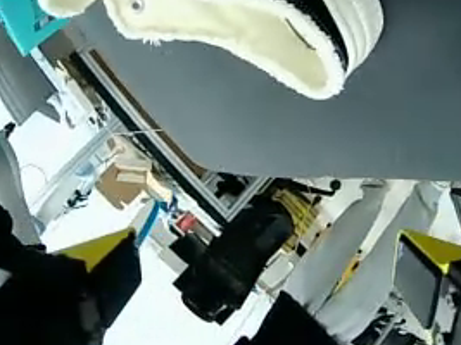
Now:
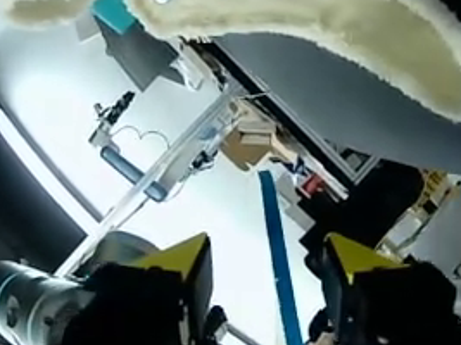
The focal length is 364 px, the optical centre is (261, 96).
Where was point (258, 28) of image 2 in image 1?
[196, 38]
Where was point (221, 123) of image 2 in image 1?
[98, 160]
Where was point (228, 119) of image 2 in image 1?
[105, 157]
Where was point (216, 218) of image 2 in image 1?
hidden
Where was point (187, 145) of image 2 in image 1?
[64, 181]
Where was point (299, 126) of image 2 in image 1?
[174, 164]
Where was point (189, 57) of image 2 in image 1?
[72, 92]
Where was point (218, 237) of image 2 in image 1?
hidden
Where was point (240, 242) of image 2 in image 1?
hidden
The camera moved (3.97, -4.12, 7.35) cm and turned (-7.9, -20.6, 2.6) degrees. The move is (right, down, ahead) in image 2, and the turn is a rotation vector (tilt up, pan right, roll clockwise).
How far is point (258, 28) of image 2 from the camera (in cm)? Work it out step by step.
In image 1: (196, 38)
Lens distortion: small
Without the rotation = (196, 38) rotated by (7.9, 20.6, -2.6) degrees = (325, -15)
Disparity in x = 325 - 258 = 67 px
Pixels from centre = 325 - 261 = 64 px
Depth = (focal length * move right - pixels from centre * move ahead) / disparity = (364 * 3.97 - 64 * 7.35) / 67 = (1445.08 - 470.4) / 67 = 974.68 / 67 = 14.5 cm
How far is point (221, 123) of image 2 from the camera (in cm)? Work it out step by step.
In image 1: (98, 160)
Lens distortion: too large to triangulate
Depth by eye: about 170.2 cm
